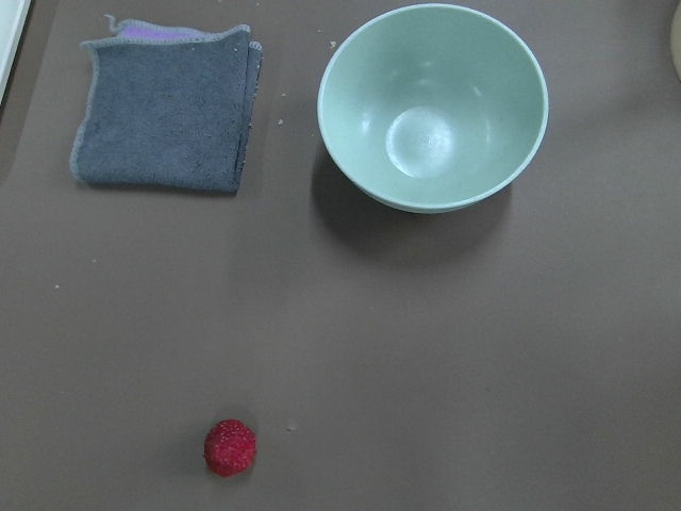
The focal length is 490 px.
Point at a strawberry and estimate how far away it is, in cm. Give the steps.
Pixel: (230, 441)
Endpoints: (204, 448), (255, 448)
Size in pixels = 255 - 204 = 51 px
True size ≈ 3.0 cm
Distance = focal length · true size / size in pixels = 490 · 3.0 / 51 = 28.8 cm
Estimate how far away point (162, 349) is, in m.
0.329
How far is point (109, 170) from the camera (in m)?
0.347
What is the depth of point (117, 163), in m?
0.347
